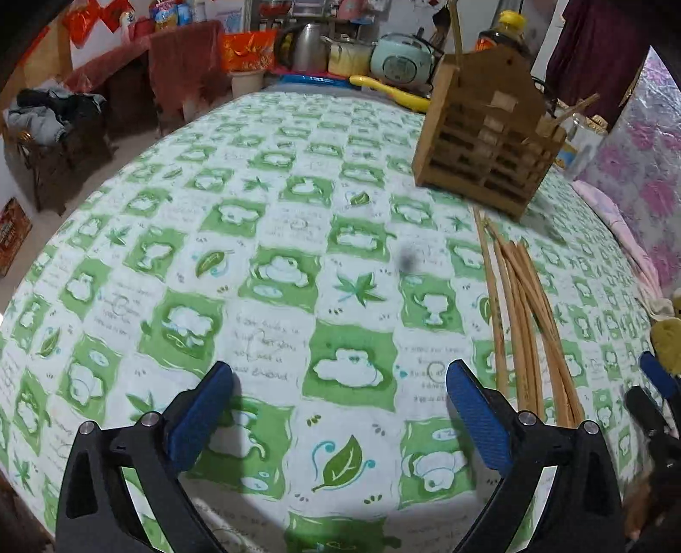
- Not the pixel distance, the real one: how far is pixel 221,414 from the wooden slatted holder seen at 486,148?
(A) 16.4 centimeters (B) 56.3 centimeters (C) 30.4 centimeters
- (C) 30.4 centimeters
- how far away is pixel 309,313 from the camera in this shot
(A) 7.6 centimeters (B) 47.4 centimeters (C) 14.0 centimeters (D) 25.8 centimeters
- (C) 14.0 centimeters
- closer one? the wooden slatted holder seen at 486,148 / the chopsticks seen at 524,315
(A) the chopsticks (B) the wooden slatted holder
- (A) the chopsticks
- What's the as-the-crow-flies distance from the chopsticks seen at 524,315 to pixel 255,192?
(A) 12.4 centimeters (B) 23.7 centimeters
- (B) 23.7 centimeters
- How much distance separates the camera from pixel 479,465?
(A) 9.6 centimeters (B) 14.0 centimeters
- (A) 9.6 centimeters
